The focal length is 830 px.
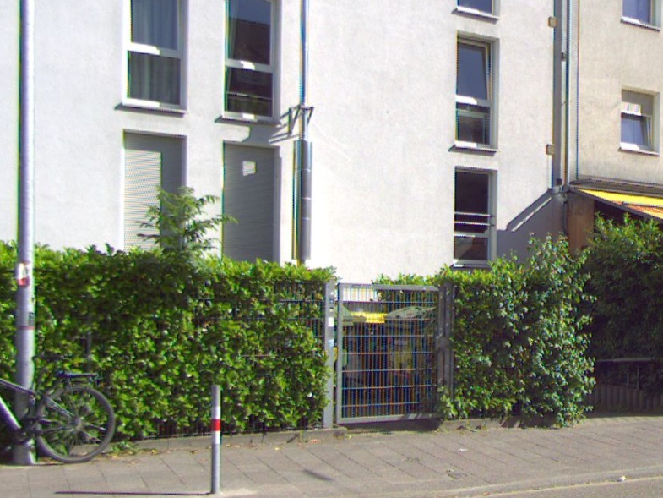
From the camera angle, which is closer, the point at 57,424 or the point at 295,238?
the point at 57,424

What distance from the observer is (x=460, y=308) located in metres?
10.5

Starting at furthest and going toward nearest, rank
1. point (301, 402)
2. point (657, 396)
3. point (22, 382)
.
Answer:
1. point (657, 396)
2. point (301, 402)
3. point (22, 382)

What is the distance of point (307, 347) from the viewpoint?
984 centimetres

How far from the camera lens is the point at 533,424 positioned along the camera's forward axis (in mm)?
10356

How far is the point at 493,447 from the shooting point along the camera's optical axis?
29.7ft

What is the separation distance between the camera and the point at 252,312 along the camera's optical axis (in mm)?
9676

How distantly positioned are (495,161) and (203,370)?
32.4ft

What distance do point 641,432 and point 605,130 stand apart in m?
10.2

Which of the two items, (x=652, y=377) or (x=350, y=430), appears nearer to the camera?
(x=350, y=430)

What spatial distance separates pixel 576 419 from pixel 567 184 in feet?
23.4

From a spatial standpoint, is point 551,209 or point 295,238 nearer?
point 295,238

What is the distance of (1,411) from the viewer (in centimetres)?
842

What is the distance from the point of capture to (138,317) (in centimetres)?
917

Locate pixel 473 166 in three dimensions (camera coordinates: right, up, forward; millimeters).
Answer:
(3001, 1681, 17456)

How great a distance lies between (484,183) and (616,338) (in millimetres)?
4526

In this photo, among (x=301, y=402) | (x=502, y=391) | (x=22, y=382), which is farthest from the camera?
(x=502, y=391)

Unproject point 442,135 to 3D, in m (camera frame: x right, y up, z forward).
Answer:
(2.29, 2.23, 17.00)

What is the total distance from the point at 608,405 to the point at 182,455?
321 inches

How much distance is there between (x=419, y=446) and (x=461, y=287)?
2.26 meters

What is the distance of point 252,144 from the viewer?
623 inches

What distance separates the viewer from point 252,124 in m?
15.6

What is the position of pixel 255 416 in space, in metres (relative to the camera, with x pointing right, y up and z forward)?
(-0.82, -1.79, 9.51)
